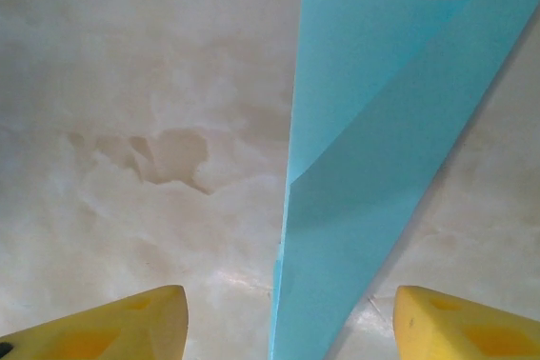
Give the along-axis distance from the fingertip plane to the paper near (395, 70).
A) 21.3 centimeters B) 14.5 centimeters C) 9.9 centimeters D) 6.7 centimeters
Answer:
D
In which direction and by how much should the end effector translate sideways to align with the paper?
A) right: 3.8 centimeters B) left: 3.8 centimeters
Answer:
A
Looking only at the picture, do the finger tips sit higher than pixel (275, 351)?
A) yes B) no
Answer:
A
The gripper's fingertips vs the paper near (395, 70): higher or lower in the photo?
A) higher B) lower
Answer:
B
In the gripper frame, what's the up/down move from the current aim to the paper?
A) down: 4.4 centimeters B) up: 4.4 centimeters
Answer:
B
